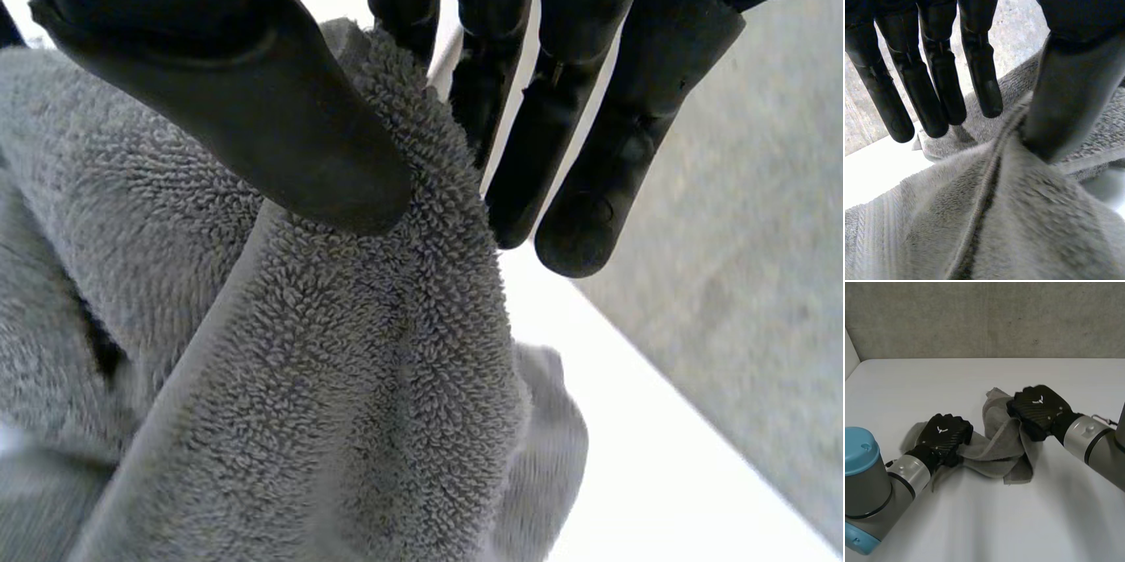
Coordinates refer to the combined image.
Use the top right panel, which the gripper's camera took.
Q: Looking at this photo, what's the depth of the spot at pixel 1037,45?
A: ~1058 millimetres.
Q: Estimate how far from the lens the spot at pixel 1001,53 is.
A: ~926 millimetres.
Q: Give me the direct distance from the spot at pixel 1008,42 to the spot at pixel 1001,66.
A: ~108 millimetres.
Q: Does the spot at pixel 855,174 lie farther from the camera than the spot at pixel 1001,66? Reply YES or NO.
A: NO.
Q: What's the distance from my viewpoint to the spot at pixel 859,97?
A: ~601 millimetres.
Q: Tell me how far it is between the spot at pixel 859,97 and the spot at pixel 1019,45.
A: ~682 millimetres.
